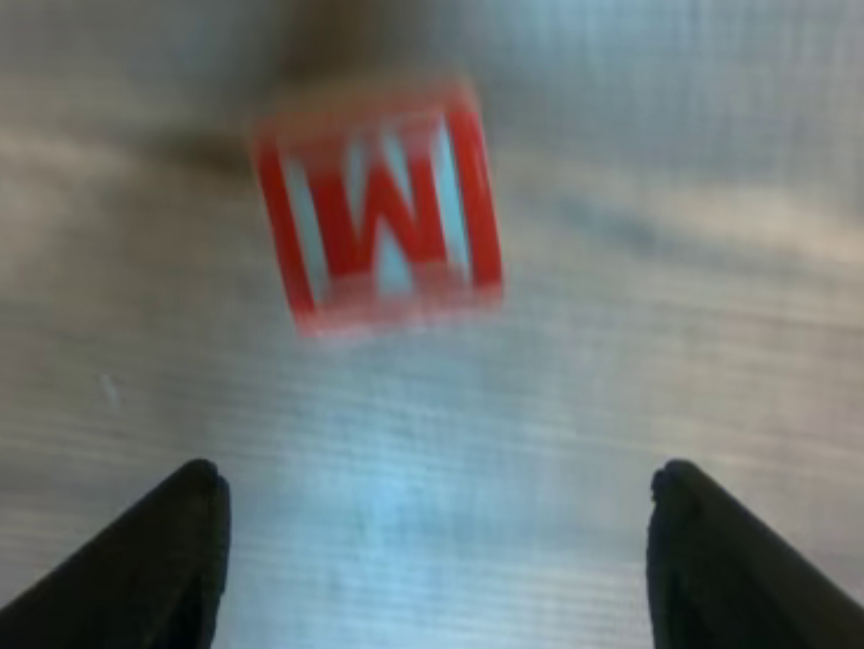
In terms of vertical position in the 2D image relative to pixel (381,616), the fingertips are further up.
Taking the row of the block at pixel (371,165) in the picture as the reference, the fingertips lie below it.
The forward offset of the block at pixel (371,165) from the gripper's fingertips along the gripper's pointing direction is 23 millimetres.
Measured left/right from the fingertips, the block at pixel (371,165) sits 7 millimetres left.
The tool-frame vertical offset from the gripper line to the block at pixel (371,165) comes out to 36 millimetres up.
